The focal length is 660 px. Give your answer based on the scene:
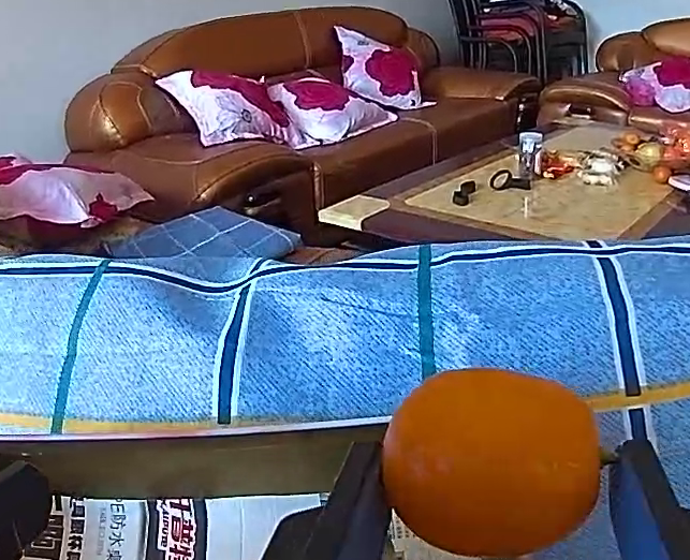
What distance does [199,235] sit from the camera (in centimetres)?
141.1

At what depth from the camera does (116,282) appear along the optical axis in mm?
293

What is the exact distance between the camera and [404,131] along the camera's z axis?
2.500 metres

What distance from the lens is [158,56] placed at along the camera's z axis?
7.884ft

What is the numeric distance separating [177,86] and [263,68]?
20.48 inches

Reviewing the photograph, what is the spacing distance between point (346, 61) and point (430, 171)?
1.325m

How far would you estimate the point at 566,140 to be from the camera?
6.327ft

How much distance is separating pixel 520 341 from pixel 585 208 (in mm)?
1264

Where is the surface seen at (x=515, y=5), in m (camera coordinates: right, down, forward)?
(0.909, -1.565, 3.426)

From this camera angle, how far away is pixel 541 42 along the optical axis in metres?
3.383

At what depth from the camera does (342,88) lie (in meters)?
2.600

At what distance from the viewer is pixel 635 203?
1432 mm

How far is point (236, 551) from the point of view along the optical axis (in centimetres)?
21.0

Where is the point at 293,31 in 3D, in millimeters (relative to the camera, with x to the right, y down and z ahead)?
(-267, -1104, 2824)

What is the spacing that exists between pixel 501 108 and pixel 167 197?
1.780 meters

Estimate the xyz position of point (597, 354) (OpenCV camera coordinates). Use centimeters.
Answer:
(9.5, 2.9, 23.6)

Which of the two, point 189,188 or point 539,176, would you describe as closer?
point 539,176

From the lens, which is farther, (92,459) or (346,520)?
(92,459)

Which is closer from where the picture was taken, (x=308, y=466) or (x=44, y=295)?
(x=308, y=466)

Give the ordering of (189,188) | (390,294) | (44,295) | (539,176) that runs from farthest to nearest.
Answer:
1. (189,188)
2. (539,176)
3. (44,295)
4. (390,294)

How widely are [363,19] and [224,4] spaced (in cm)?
72.9

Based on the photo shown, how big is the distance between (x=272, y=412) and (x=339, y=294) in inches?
2.26

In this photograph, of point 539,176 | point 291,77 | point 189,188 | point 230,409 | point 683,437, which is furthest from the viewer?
point 291,77
